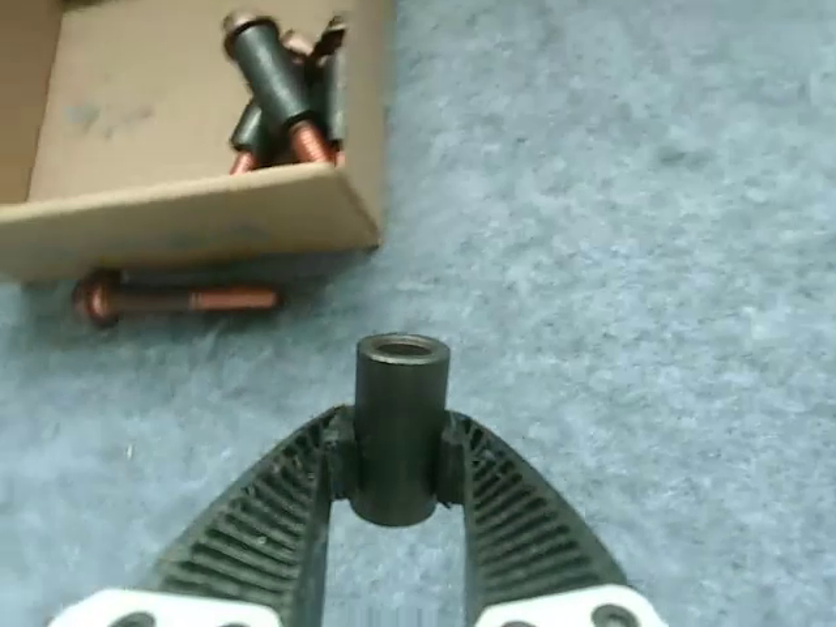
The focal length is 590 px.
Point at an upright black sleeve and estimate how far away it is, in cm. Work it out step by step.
Location: (399, 406)
Endpoints: (354, 427), (442, 432)
Size in pixels = sqrt((442 - 354)^2 + (432 - 427)^2) = 88 px
Physical size: about 1.7 cm
Distance = focal length * physical size / size in pixels = 590 * 1.7 / 88 = 11.4 cm
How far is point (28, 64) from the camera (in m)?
0.241
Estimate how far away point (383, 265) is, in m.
0.202
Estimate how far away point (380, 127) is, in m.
0.203
